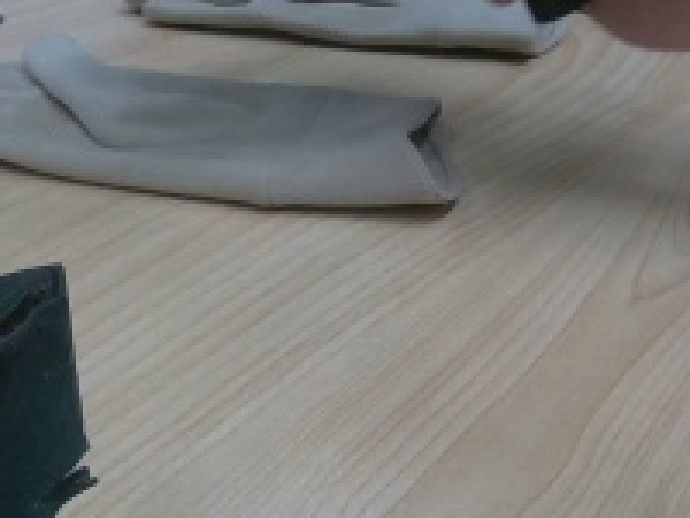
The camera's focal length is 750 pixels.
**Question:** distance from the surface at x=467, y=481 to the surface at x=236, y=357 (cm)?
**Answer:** 6.8

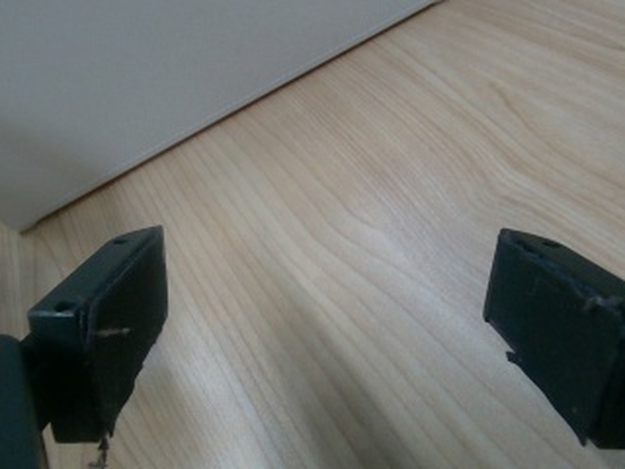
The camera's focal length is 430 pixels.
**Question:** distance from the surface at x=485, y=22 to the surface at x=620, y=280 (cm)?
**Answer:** 21.1

